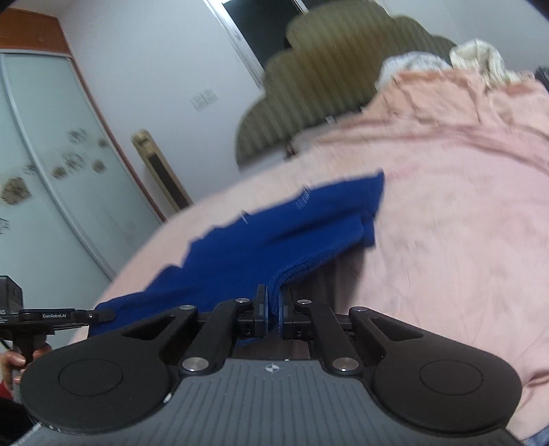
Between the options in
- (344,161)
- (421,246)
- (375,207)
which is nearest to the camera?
(421,246)

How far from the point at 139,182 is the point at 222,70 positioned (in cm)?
102.9

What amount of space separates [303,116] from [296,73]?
1.008 feet

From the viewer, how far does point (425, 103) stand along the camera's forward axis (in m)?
0.591

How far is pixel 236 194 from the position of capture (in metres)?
0.887

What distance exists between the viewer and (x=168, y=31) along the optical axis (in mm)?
1313

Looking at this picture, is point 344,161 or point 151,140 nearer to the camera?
point 344,161

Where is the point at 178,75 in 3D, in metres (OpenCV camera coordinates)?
(-0.652, -1.081, 1.478)

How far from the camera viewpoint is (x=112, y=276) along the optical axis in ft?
3.861

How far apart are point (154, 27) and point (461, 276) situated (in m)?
2.139

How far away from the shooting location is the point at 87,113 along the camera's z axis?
1.386 metres

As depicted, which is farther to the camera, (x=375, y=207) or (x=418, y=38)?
(x=418, y=38)

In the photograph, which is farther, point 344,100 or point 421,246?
point 344,100

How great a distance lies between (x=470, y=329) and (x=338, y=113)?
169.6 centimetres

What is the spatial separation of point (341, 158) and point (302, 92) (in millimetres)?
1117

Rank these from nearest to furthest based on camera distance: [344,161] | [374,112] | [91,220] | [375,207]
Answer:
[375,207] → [344,161] → [374,112] → [91,220]

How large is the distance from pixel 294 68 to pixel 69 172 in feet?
5.042

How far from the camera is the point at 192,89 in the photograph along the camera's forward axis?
5.012 ft

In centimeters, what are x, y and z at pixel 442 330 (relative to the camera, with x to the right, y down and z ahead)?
(14.6, 8.6, 17.0)

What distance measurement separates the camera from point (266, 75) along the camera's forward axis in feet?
4.809

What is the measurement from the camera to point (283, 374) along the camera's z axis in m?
0.054

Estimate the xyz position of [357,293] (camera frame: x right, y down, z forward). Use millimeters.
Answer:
(94, 69, 264)

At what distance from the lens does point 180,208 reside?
63.36 inches
